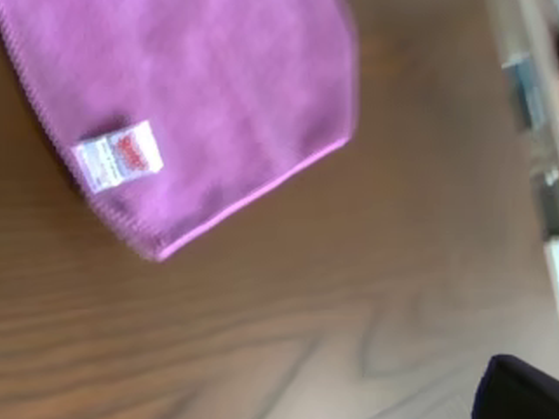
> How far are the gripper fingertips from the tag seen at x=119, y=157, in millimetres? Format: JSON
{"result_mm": 157}
